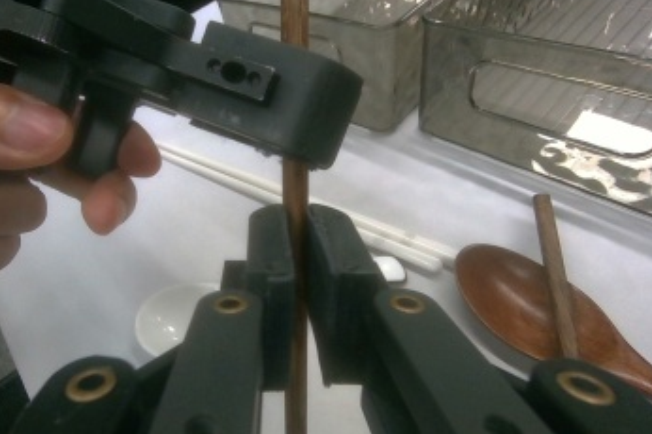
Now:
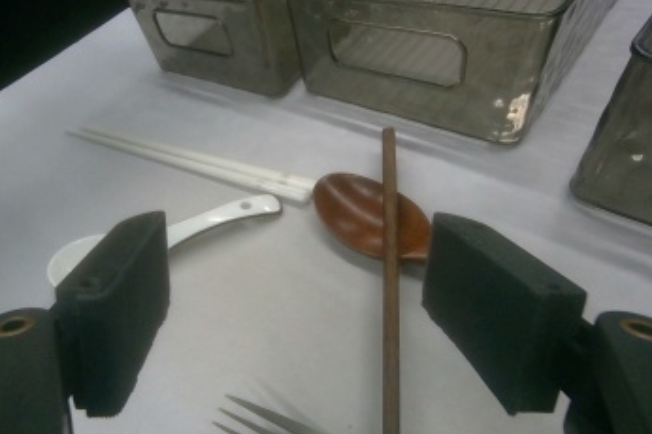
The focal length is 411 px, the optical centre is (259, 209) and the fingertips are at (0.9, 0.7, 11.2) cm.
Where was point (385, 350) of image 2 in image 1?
out of view
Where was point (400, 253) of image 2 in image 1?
[587, 364]
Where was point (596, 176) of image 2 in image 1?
out of view
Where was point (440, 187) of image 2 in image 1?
[607, 274]
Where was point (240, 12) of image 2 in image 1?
[366, 38]
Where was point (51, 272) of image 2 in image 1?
[140, 328]
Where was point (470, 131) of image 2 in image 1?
[642, 206]
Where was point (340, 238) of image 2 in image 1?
[488, 325]
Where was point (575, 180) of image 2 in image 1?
out of view
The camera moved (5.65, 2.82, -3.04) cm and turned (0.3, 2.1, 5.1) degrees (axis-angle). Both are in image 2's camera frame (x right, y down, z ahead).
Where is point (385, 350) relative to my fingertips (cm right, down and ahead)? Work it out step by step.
Match in image 1: out of view, so can't triangulate
Estimated depth ≈ 16.7 cm
Right of the camera = (x − centre x) × depth / focal length = (385 − 259) × 16.7 / 411 = 5.1 cm
Down from the camera = (y − centre y) × depth / focal length = (350 − 209) × 16.7 / 411 = 5.7 cm
From the fingertips = (right, down, depth) − fingertips = (5.1, 5.7, 16.7) − (0.9, 0.7, 11.2) = (4.2, 5.0, 5.5) cm
Between the fingers? no
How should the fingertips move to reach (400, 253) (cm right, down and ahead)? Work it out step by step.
Match in image 1: (587, 364)
Lens distortion: small
With the camera's turn undone = (587, 364) rotated by (-0.3, -2.1, -5.1) degrees = (576, 334)
Disparity in x = 576 − 400 = 176 px
Pixels from centre = 576 − 259 = 317 px
Depth = (focal length × move right − pixels from centre × move ahead) / disparity = (411 × 5.65 − 317 × (-3.04)) / 176 = (2322.15 − (-963.68)) / 176 = 3285.83 / 176 = 18.7 cm
Right of the camera = (x − centre x) × depth / focal length = (400 − 259) × 18.7 / 411 = 6.4 cm
Down from the camera = (y − centre y) × depth / focal length = (253 − 209) × 18.7 / 411 = 2.0 cm
From the fingertips = (right, down, depth) − fingertips = (6.4, 2.0, 18.7) − (0.9, 0.7, 11.2) = (5.5, 1.3, 7.5) cm
Between the fingers? no
